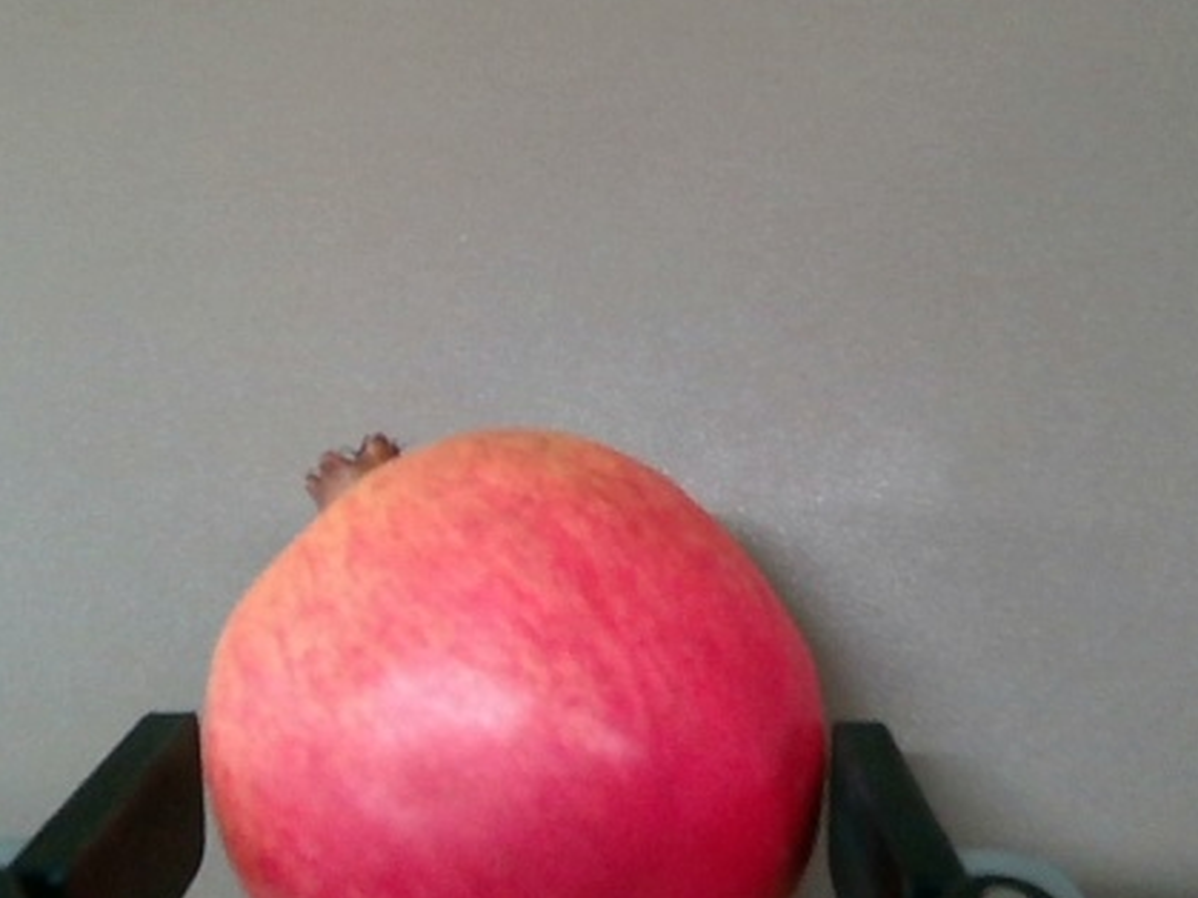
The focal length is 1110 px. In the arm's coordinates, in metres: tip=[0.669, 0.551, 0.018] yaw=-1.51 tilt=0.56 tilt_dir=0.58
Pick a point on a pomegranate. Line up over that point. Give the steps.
Pomegranate: pixel (518, 724)
Where the gripper would land: (526, 747)
Error right in the picture ≈ 0.016 m
Error up in the picture ≈ 0.002 m
Picture right, in the arm's axes = (cos(yaw), sin(yaw)) = (cos(-1.51), sin(-1.51)) = (0.061, -0.998)
Picture up, in the arm's axes = (-sin(yaw), cos(yaw)) = (0.998, 0.061)
Move = error right · picture right + error up · picture up = 0.016 · (0.061, -0.998) + 0.002 · (0.998, 0.061) = (0.003, -0.016) m
New position = tip + move = (0.669, 0.551) + (0.003, -0.016) = (0.672, 0.535) m
Distance to move = √(0.003² + (-0.016)²) = 0.016 m
Lined up before moving (within 0.02 m)? 0.016 < 0.02, so yes
